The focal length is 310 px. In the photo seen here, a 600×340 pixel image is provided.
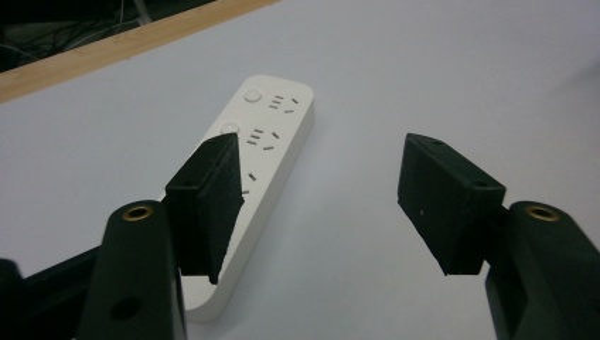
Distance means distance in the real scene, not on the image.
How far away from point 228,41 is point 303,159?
20.7cm

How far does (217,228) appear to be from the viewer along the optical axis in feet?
0.283

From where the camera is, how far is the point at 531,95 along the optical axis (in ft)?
1.014

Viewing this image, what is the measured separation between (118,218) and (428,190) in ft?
0.279

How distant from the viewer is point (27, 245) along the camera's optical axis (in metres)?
0.225

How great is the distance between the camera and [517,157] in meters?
0.263

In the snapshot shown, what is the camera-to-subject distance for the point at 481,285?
20.2 centimetres

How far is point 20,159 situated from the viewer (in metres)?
0.275

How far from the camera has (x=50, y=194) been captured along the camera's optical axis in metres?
0.251

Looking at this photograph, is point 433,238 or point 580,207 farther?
point 580,207

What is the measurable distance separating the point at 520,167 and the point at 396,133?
0.105m

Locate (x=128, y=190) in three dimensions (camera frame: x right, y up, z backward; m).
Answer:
(-0.142, -0.017, -0.252)

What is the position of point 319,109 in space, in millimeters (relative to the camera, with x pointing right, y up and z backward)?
(19, 60, -305)

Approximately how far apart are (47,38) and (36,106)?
1.426m

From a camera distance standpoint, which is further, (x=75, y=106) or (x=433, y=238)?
(x=75, y=106)

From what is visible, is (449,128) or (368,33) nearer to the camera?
(449,128)

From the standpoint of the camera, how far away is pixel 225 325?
0.192 meters
